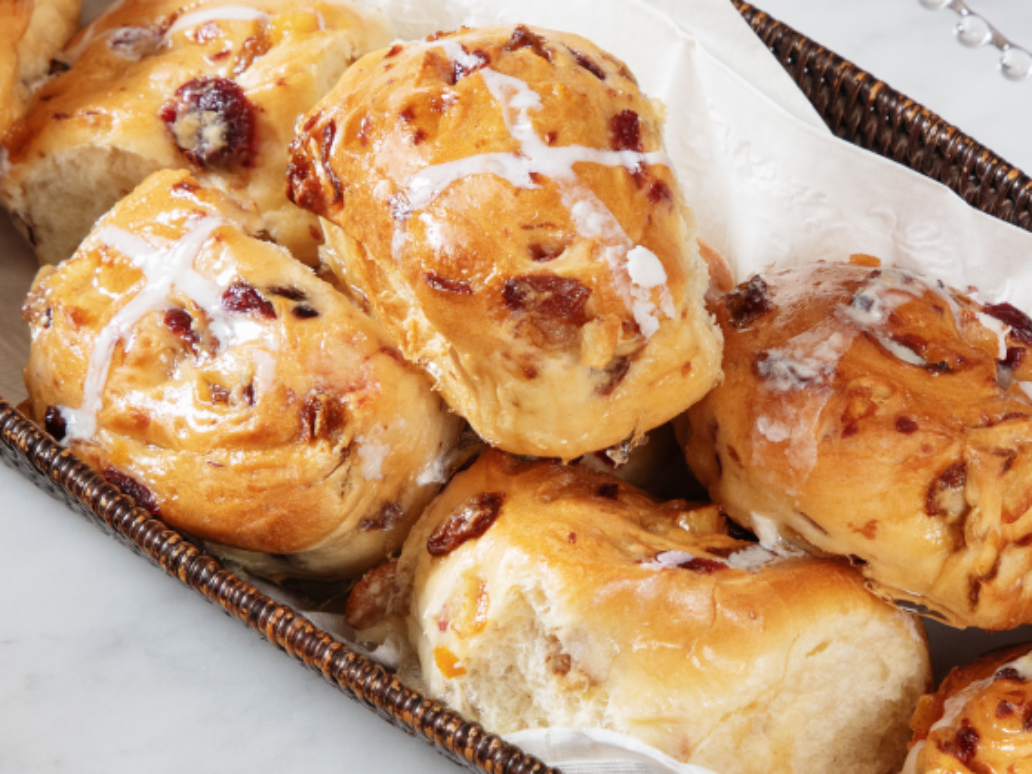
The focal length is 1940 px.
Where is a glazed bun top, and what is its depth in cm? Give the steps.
Pixel: (631, 589)
Edges: (409, 538), (925, 658)
Size in the image = √((925 − 409)² + (658 − 538)²) = 530 px
Actual size ≈ 9.1 cm
Depth = focal length × actual size ÷ size in the image = 1940 × 9.1 ÷ 530 = 33.3 cm
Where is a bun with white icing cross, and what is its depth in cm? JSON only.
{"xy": [918, 442], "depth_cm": 33.7}
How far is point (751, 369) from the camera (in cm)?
35.0
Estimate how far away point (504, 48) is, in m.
0.34
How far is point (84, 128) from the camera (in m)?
0.39
